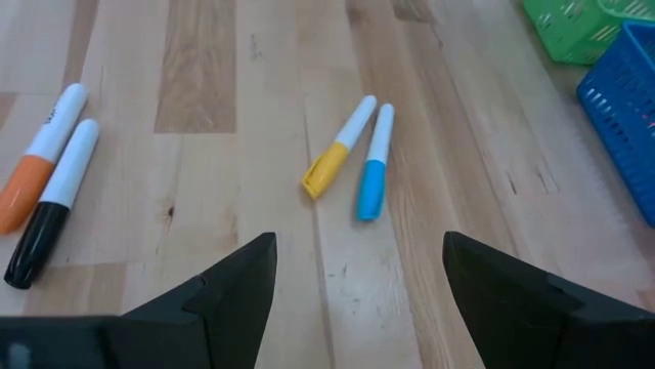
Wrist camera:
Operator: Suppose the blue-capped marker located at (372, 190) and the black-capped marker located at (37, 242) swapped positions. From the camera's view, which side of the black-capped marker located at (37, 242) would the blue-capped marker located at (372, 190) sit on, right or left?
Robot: left
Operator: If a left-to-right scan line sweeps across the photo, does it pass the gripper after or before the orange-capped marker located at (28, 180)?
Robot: after
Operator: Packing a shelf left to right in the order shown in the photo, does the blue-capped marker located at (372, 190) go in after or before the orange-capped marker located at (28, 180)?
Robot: after
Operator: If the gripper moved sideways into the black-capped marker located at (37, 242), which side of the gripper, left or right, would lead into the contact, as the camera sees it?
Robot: left
